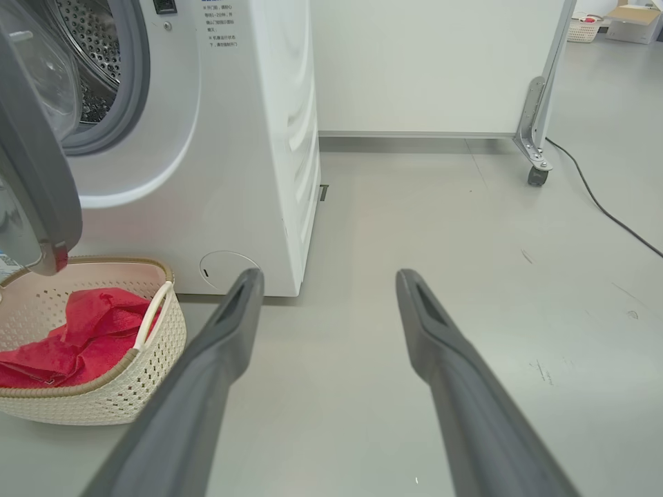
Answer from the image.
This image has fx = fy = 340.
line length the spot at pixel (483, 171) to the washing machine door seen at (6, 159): 103cm
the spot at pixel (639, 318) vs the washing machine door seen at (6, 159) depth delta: 36cm
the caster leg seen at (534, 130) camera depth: 100cm
